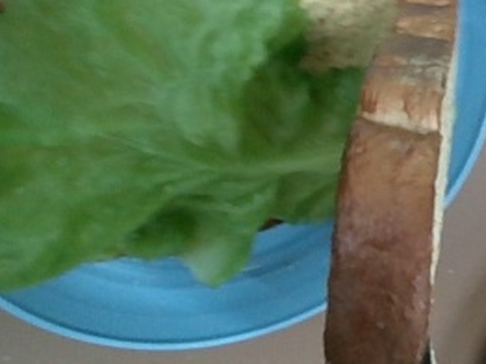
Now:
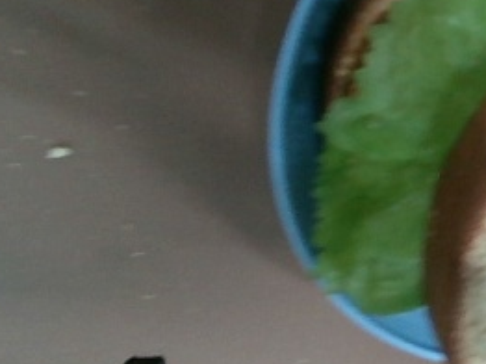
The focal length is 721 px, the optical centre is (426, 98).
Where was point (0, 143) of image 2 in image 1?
out of view
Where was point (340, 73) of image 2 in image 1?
out of view
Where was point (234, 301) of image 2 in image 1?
out of view
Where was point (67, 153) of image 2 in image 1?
out of view
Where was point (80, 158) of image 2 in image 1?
out of view
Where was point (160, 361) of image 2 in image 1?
on the gripper
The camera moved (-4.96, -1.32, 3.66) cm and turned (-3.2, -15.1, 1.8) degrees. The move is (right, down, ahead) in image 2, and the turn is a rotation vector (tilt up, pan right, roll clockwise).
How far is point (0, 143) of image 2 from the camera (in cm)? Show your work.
In image 1: out of view, so can't triangulate
Depth by eye ≈ 18.8 cm
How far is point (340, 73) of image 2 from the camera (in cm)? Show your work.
In image 1: out of view, so can't triangulate
Depth by eye ≈ 18.1 cm
